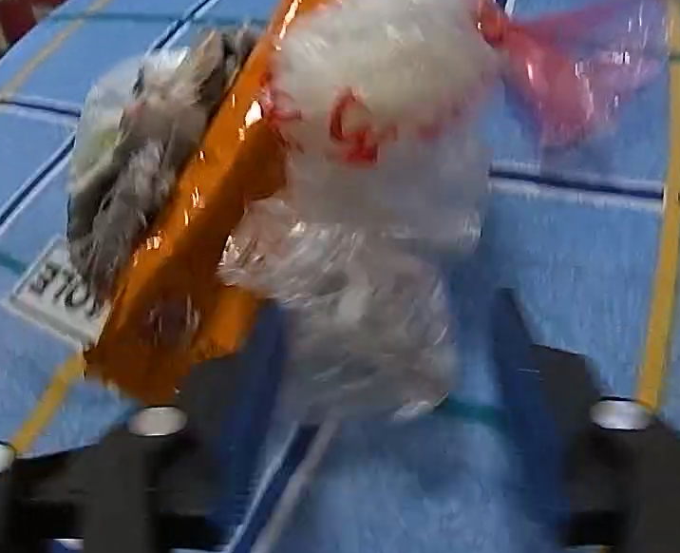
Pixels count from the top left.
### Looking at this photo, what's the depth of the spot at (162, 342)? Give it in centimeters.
Roughly 14.2 centimeters

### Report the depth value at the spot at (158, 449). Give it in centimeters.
Roughly 7.7 centimeters

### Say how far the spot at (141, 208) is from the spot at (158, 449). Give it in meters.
Roughly 0.082 meters

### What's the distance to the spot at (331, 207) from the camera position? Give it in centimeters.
Roughly 12.5 centimeters

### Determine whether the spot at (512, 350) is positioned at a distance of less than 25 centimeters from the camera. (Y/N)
Y

